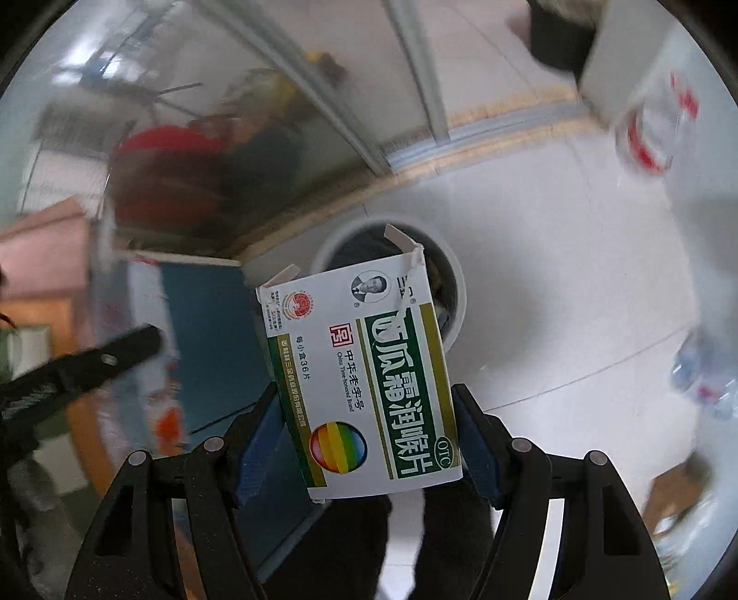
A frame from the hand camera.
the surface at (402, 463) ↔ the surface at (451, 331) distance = 0.29 metres
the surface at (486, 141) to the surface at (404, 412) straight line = 0.72 metres
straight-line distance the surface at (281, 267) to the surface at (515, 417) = 0.73 metres
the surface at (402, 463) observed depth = 0.10 metres
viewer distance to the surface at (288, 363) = 0.10 metres
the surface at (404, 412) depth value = 0.10 metres
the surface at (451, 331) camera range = 0.37 metres
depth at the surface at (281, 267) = 0.76 metres
